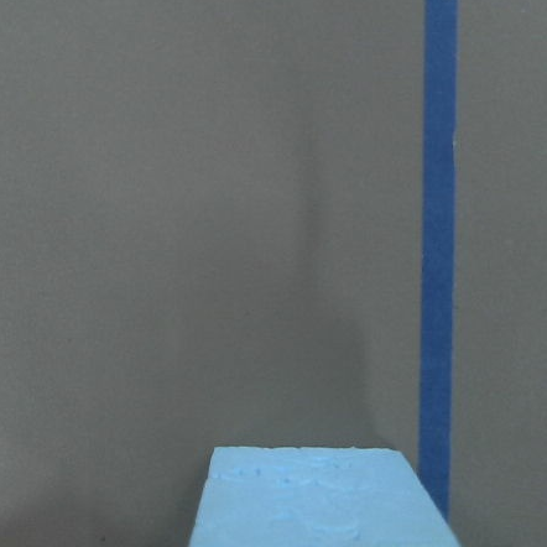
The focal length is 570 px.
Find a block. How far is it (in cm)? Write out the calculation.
Location: (266, 496)
Edge pixels: (202, 496), (428, 496)
Apparent span = 428 - 202 = 226 px
True span ≈ 5.7 cm
Distance = focal length · true span / apparent span = 570 · 5.7 / 226 = 14.4 cm
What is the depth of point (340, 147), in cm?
17.8
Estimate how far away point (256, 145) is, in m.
0.179
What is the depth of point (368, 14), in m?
0.177
